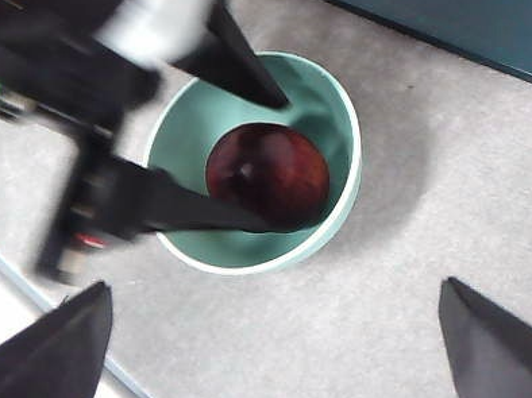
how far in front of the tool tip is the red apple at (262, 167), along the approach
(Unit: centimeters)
Roughly 16.8 centimeters.
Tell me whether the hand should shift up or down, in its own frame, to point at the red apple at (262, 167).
In the gripper's own frame, the vertical direction toward the red apple at (262, 167) is down.
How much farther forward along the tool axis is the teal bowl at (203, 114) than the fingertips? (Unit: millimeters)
That'd be 228 millimeters.
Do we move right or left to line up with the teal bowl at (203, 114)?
The answer is left.
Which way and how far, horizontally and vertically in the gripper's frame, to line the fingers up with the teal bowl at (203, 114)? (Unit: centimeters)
It's 4.2 centimeters to the left and 3.2 centimeters down.
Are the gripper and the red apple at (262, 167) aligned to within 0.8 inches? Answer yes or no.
No
